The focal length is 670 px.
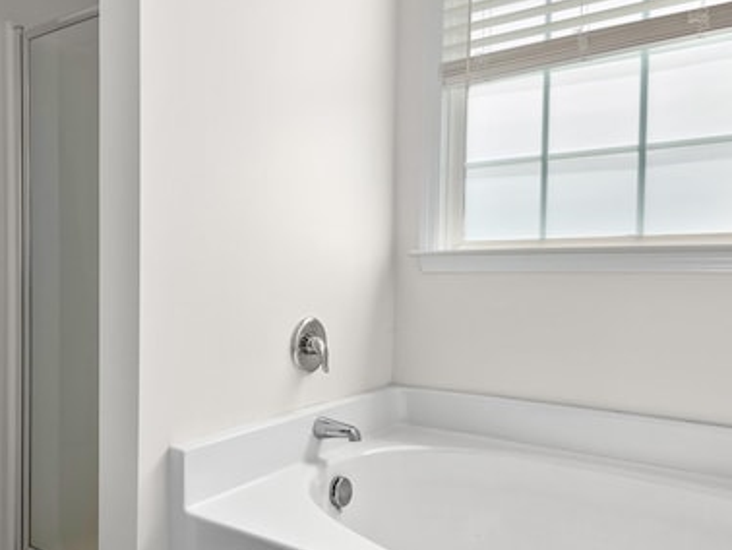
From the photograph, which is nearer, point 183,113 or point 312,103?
point 183,113

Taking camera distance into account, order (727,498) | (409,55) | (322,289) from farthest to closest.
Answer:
(409,55) > (322,289) > (727,498)

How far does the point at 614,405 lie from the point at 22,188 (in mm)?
1861

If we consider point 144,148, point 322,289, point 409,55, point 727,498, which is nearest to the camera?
point 144,148

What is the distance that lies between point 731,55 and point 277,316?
1272 millimetres

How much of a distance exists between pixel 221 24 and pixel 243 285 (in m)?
0.57

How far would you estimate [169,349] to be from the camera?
132 centimetres

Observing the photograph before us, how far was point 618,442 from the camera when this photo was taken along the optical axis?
5.80 feet

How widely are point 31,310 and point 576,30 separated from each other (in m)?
1.81

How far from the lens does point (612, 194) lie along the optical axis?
1.89m

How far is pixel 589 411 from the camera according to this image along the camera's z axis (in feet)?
5.94

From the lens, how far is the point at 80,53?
199 cm

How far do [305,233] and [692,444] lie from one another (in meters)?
1.07

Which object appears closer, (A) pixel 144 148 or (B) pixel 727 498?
(A) pixel 144 148

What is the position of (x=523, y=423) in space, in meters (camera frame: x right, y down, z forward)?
(0.43, 0.41, 1.90)

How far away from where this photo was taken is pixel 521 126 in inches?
80.1

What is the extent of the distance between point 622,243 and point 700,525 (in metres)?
0.70

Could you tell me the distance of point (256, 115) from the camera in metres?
1.56

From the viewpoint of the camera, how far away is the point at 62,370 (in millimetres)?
2006

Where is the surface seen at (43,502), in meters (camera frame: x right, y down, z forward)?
(-1.03, 0.73, 2.02)

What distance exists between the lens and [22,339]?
205cm

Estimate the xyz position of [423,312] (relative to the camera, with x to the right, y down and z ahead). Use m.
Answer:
(0.17, 0.12, 2.10)
